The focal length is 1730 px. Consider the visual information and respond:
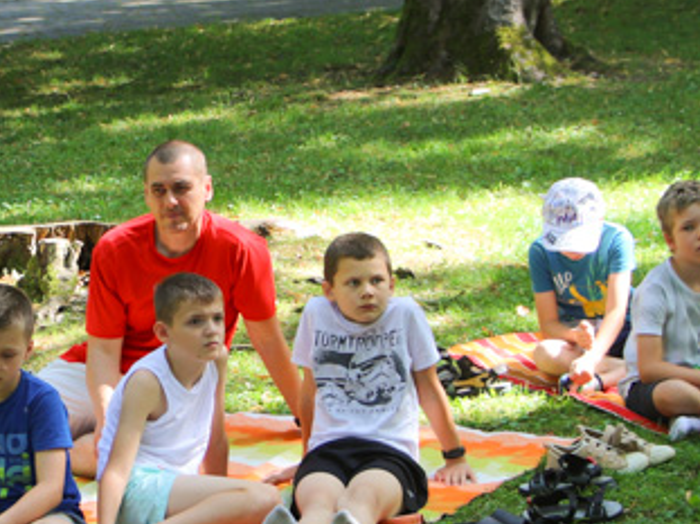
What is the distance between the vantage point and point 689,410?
21.1 ft

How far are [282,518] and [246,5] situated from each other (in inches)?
484

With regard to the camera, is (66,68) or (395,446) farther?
(66,68)

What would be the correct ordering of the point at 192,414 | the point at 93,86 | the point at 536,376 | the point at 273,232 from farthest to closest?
the point at 93,86 → the point at 273,232 → the point at 536,376 → the point at 192,414

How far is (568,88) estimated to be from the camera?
12.8m

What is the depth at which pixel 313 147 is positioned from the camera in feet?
37.6

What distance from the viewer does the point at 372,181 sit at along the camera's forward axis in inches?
418

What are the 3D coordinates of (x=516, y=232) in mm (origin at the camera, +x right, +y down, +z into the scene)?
(880, -153, 9444)

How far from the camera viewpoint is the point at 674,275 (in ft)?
21.8

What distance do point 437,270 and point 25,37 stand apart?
786 cm

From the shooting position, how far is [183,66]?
1426 cm

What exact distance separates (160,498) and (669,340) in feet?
7.18

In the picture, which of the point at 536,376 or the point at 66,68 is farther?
the point at 66,68

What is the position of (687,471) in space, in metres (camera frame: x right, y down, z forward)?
(1.14, 0.71, 6.02)

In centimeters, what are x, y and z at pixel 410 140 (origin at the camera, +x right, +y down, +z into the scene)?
(39, -80, 1156)

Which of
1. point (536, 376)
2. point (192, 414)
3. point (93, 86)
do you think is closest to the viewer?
point (192, 414)

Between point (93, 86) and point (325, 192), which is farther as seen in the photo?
point (93, 86)

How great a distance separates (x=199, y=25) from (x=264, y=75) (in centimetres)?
210

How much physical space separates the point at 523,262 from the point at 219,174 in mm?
2520

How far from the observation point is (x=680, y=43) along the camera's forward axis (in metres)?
14.5

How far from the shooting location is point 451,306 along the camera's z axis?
323 inches

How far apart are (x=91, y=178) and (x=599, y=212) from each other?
167 inches

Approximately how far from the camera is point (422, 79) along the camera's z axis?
1316 centimetres
